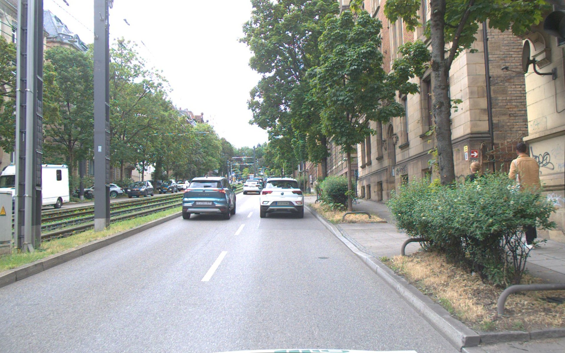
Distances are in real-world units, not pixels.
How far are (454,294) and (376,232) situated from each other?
7705mm

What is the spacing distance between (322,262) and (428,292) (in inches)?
130

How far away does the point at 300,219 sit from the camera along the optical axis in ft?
61.1

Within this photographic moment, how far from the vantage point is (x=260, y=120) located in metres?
23.8

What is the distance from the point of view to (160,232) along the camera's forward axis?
13950mm

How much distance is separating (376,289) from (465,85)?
8.71m

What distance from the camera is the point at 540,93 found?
9.74 metres

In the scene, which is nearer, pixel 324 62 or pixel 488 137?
pixel 488 137

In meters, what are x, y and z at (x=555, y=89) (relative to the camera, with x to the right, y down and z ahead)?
(5.23, -1.56, 9.27)

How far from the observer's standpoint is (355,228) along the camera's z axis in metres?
13.8

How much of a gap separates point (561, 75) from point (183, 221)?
1279 centimetres

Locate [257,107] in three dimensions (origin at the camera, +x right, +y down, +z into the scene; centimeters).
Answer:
(-156, -331, 2489)

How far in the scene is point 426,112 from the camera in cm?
1742

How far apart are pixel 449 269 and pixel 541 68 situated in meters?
5.36

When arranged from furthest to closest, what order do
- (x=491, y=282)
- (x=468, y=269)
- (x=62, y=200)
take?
(x=62, y=200)
(x=468, y=269)
(x=491, y=282)

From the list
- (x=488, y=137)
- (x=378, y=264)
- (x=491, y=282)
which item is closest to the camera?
(x=491, y=282)

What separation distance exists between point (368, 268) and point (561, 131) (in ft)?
14.9

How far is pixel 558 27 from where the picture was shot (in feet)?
12.9

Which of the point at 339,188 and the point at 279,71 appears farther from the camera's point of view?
the point at 279,71

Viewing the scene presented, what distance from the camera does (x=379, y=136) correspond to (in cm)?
2516

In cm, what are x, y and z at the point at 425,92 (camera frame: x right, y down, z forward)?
(511, -285, 1747)

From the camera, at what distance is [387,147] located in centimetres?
2288

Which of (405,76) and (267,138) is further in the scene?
(267,138)
